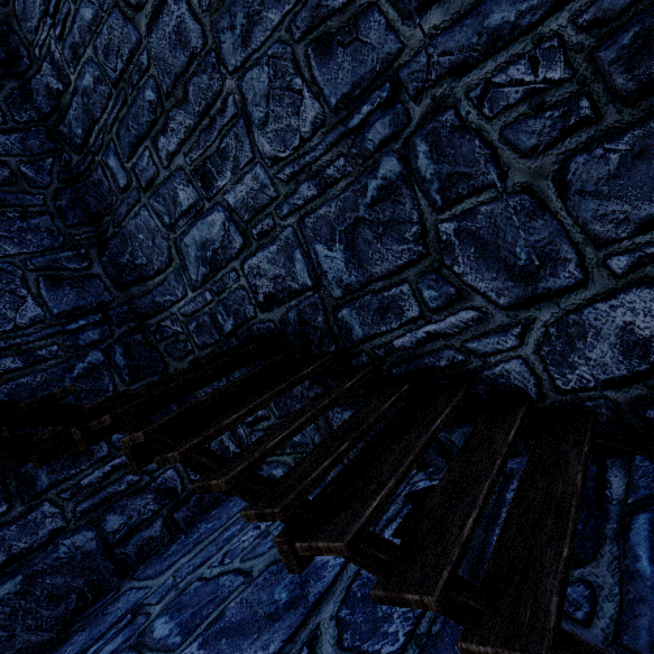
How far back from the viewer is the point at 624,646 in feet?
5.14

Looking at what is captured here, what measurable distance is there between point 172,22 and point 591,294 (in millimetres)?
4230

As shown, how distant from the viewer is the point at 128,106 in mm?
4543

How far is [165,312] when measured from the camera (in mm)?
5404

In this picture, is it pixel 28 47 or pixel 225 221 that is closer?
pixel 225 221

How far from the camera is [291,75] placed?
320cm

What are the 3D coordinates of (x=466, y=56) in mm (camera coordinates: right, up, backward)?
(864, 1674, -2419)

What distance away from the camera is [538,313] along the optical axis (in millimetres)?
2675

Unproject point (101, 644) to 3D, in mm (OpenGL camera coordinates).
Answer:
(-1805, -2535, -3676)

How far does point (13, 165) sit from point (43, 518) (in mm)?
4093

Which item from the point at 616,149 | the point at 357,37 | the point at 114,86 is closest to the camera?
the point at 616,149

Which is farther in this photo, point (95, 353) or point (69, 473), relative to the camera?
point (95, 353)

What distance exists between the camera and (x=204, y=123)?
394 cm

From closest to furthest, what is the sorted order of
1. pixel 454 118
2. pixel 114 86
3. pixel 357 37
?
pixel 454 118 < pixel 357 37 < pixel 114 86

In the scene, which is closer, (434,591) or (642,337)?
(434,591)

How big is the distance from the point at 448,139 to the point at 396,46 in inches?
28.3

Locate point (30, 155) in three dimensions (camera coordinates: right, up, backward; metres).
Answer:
(-3.75, 2.20, -5.39)

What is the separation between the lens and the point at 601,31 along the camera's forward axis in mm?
2005

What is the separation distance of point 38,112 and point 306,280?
4612 mm

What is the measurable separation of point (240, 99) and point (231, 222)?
112 centimetres

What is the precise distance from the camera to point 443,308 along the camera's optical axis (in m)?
3.08

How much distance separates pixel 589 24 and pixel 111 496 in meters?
5.87

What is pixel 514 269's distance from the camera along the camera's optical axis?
2669 mm
